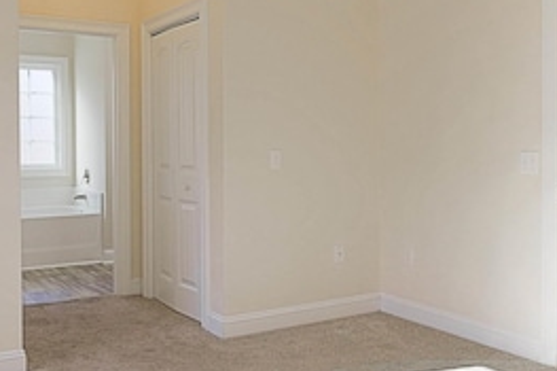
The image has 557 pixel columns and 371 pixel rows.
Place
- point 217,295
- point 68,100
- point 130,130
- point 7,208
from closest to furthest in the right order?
point 7,208 → point 217,295 → point 130,130 → point 68,100

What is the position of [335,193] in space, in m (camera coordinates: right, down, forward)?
(0.39, 0.05, 4.83)

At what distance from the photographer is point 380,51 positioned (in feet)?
16.2

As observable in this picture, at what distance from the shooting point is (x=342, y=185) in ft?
15.9

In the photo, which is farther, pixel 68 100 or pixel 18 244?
pixel 68 100

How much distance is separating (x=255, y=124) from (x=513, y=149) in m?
1.56

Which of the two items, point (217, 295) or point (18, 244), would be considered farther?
point (217, 295)

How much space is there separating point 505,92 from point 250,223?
1.72 m

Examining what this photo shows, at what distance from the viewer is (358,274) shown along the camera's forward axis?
4.97 meters

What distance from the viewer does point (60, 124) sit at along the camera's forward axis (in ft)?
25.8

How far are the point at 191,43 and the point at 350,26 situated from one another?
110cm

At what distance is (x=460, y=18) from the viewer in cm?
426

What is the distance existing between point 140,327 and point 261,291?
837 mm

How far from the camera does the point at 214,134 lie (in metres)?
4.44

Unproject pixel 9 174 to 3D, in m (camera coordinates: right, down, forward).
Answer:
(-1.38, -0.06, 3.58)

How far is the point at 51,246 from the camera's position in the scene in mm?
6971

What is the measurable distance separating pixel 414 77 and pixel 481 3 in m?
0.70

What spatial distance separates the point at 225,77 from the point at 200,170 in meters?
0.67

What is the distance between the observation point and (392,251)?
4939mm

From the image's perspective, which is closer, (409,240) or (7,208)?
(7,208)

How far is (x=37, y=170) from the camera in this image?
7.74 metres

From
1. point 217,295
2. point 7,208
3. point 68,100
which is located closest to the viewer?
point 7,208

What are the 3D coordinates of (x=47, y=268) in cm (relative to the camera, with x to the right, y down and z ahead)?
(-226, 80, 688)
